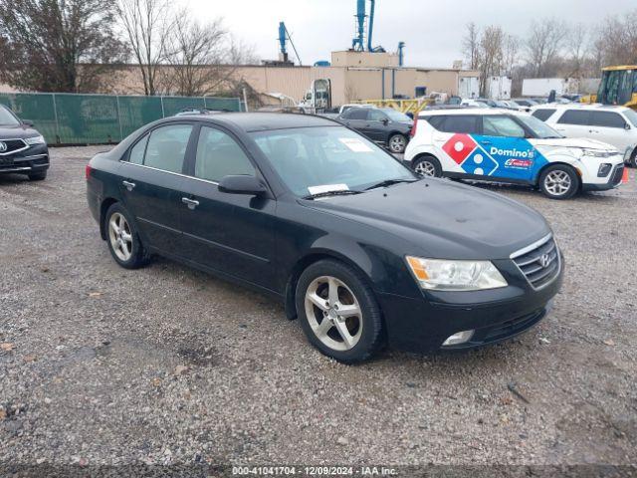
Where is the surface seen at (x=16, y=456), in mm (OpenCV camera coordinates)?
(-1555, 1120, 2648)

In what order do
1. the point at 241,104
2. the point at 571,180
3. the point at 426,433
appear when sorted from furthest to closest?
the point at 241,104
the point at 571,180
the point at 426,433

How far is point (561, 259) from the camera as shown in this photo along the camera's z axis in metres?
3.75

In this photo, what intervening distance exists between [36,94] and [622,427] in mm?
20361

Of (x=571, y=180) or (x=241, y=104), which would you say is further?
(x=241, y=104)

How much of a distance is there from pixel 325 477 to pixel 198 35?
101ft

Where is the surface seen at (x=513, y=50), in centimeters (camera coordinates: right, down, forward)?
(2854, -2766, 7544)

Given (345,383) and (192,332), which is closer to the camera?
(345,383)

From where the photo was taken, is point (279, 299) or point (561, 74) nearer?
point (279, 299)

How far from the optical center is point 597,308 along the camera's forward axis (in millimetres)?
4398

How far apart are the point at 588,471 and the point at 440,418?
76cm

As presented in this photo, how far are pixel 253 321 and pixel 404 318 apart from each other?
1.51 metres

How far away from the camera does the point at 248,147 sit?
13.1ft

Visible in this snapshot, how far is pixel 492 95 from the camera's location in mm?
52469

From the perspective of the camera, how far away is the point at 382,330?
3250 mm

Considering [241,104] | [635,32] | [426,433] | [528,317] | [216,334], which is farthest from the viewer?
[635,32]

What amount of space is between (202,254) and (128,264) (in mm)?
1382

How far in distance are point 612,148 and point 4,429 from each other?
33.2ft

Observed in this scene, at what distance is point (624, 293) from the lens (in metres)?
4.75

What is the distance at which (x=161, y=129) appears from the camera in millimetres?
4941

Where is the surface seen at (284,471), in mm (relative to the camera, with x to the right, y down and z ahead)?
(-170, 1152, 2549)

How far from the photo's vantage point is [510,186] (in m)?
11.0

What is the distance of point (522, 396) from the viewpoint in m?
3.13
